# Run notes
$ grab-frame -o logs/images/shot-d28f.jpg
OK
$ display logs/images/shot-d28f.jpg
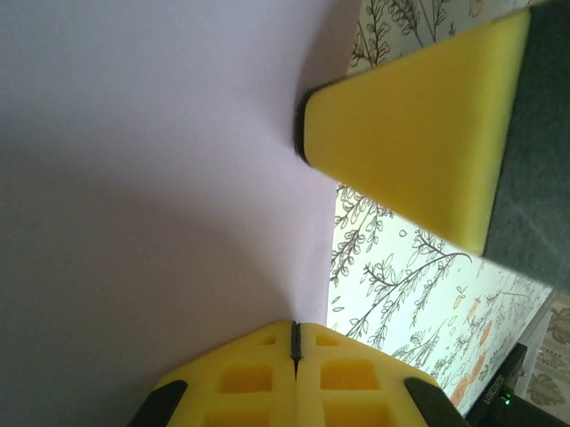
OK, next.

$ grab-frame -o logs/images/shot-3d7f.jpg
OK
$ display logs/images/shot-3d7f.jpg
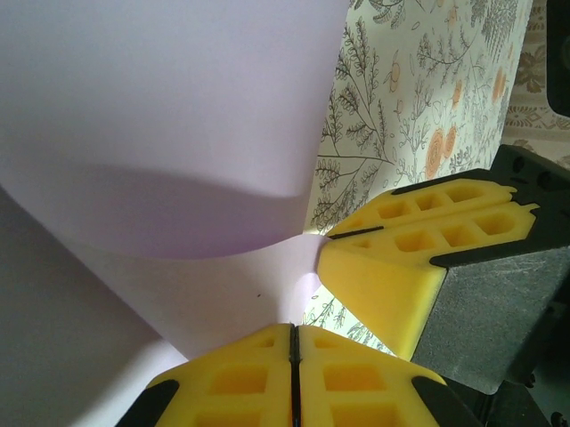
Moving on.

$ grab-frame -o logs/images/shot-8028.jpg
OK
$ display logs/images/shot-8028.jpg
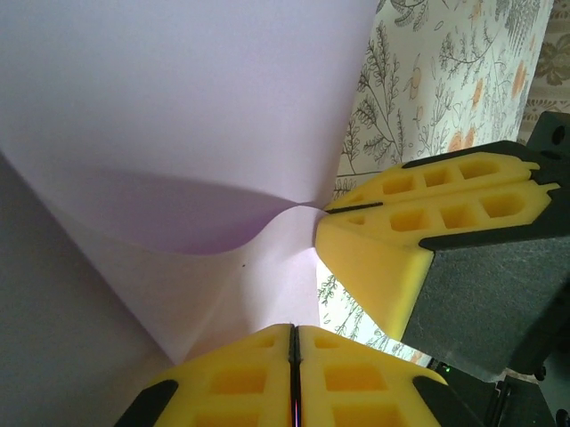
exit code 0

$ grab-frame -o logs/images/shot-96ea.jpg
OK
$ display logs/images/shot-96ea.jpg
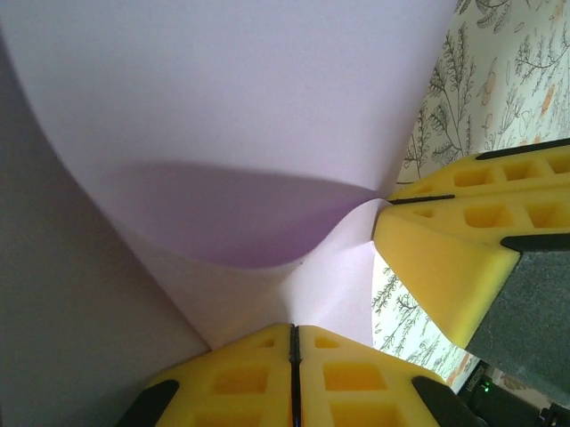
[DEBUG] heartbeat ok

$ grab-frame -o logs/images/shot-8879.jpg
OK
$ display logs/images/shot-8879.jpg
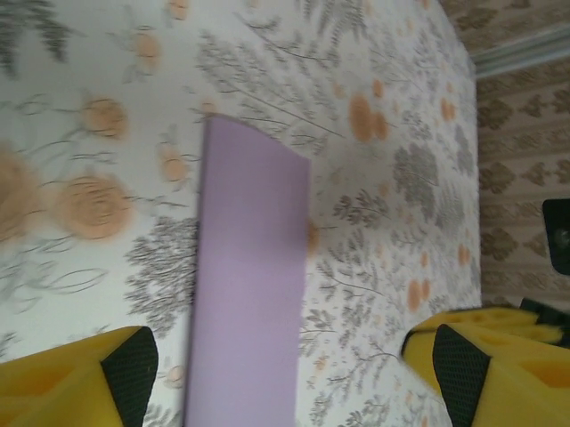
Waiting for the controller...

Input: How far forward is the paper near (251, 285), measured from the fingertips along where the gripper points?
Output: around 104 millimeters
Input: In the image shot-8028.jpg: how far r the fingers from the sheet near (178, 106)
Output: around 65 millimeters
